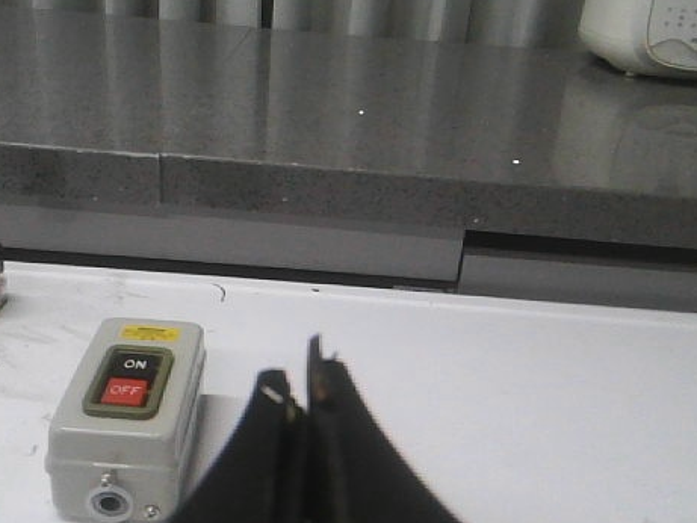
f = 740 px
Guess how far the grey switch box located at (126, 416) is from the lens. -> 0.322 meters
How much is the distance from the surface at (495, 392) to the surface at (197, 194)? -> 0.239 meters
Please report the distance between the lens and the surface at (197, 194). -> 0.521 meters
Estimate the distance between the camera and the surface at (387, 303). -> 0.547 meters
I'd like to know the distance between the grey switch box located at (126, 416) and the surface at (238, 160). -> 0.236 meters
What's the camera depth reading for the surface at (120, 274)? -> 0.543 meters
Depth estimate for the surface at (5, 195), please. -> 0.526 meters
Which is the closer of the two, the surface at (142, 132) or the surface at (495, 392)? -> the surface at (495, 392)
